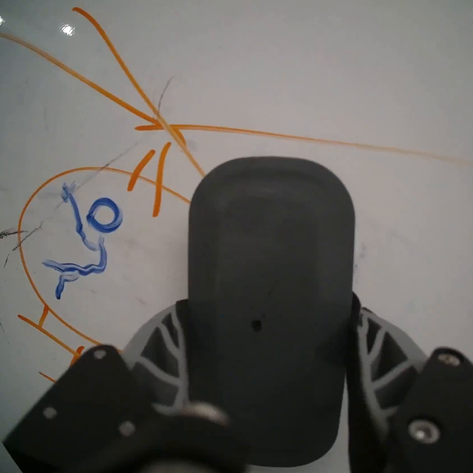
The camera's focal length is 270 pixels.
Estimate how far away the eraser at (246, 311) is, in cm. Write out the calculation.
True size ≈ 6.1 cm
Endpoints: (188, 310), (351, 313)
Apparent size = sqrt((351 - 188)^2 + (313 - 310)^2) = 163 px
Distance from the camera = focal length * true size / apparent size = 270 * 6.1 / 163 = 10.1 cm
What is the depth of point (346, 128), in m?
0.110
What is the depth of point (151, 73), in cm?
11.5
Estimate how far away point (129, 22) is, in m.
0.114
